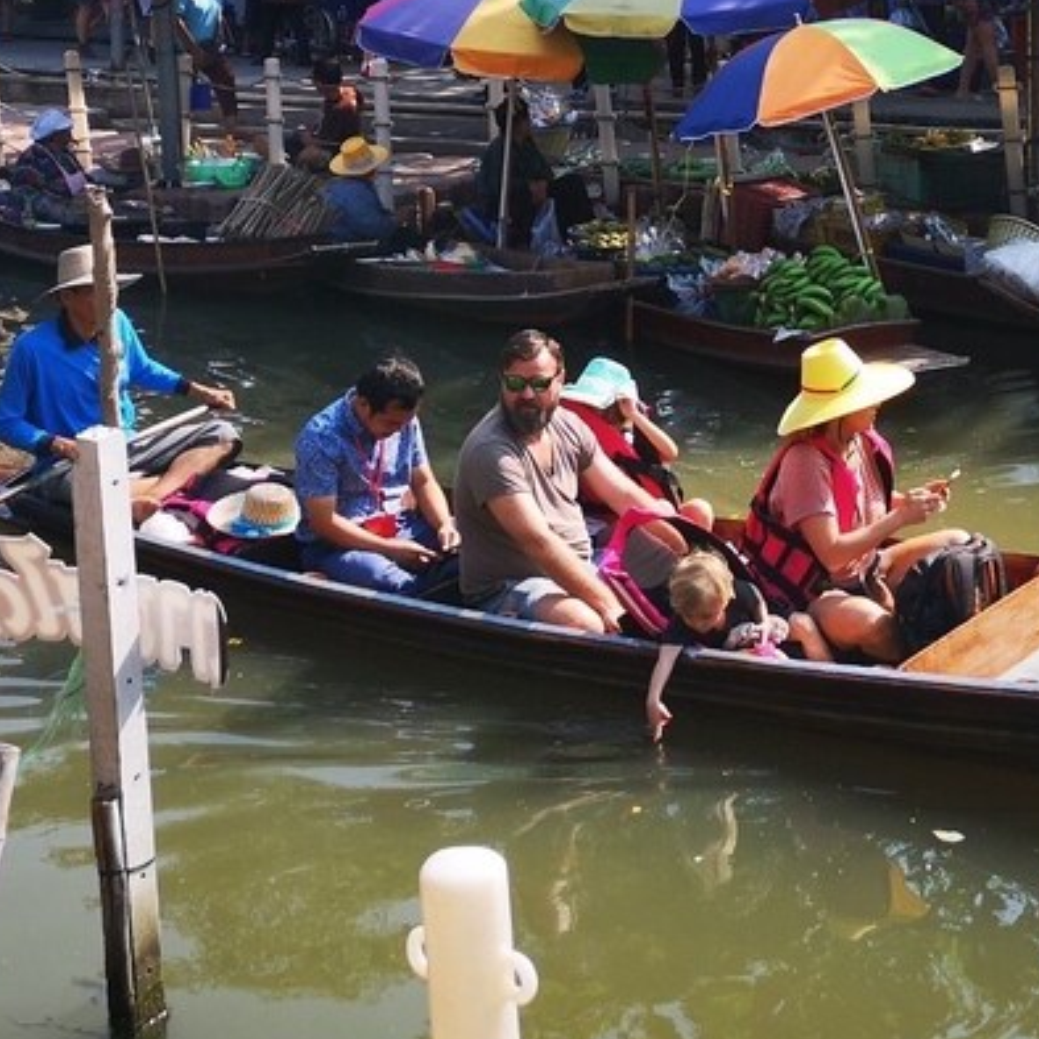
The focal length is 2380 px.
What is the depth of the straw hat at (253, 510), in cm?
910.9
